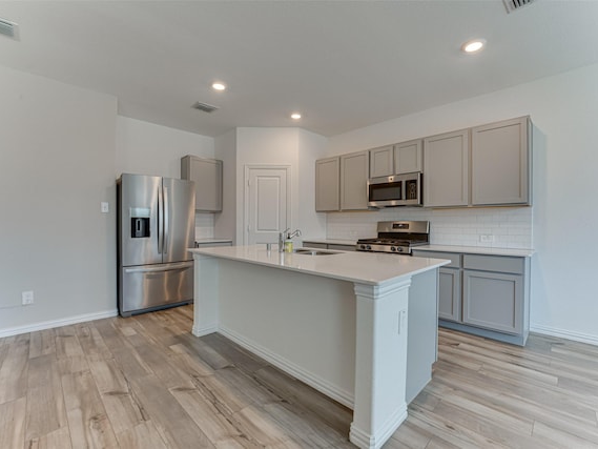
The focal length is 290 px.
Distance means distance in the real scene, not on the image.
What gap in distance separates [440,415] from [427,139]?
297cm

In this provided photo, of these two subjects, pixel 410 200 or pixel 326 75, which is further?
pixel 410 200

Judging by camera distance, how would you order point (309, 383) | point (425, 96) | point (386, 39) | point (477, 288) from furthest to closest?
point (425, 96)
point (477, 288)
point (386, 39)
point (309, 383)

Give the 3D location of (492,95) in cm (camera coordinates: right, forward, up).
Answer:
(224, 334, 150)

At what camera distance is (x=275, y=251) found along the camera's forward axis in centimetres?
270

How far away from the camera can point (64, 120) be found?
3.22 metres

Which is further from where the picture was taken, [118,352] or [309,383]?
[118,352]

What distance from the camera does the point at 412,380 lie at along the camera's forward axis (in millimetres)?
1850

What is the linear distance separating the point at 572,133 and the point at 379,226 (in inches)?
90.2

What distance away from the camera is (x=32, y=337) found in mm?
2884

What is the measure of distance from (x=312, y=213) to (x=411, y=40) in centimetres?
294

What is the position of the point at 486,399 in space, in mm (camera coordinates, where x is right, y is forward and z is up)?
(1231, 1896, -1148)

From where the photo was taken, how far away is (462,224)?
3582 millimetres

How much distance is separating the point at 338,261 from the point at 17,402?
2267 mm

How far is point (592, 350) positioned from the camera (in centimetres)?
263

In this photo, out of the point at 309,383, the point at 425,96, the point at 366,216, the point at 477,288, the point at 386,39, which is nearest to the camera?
the point at 309,383

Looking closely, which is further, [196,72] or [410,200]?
[410,200]

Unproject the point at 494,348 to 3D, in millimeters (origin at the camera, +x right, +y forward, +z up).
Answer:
(1820, 2684, -1155)

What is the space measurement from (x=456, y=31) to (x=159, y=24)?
233cm

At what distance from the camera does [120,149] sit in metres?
4.19

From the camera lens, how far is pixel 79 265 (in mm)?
3325

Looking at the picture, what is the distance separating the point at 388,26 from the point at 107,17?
7.02 feet

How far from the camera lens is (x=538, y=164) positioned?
3065 millimetres
